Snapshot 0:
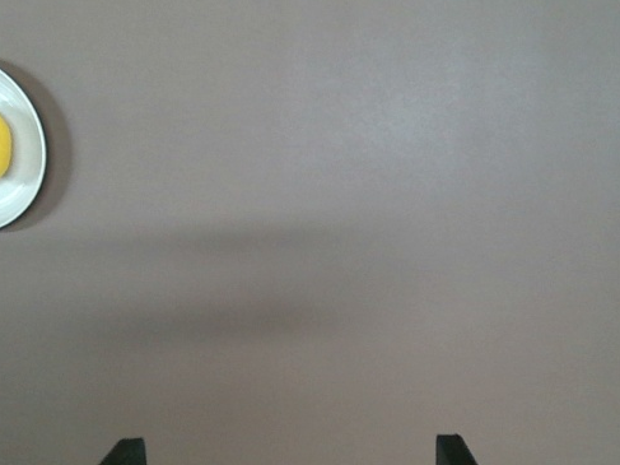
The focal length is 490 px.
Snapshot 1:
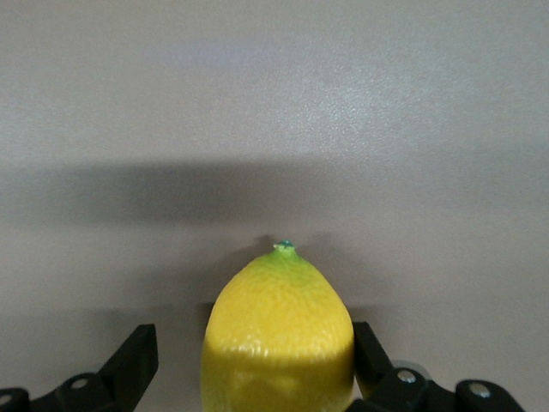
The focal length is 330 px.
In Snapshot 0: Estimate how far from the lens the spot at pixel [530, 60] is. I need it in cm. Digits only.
54.3
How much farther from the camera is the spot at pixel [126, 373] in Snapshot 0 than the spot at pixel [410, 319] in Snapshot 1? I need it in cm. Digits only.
44.8
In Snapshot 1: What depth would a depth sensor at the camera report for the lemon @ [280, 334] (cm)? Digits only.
11.3
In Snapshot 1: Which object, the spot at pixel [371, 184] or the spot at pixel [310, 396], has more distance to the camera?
spot at pixel [371, 184]
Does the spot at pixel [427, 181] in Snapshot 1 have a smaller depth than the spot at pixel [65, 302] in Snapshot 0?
yep
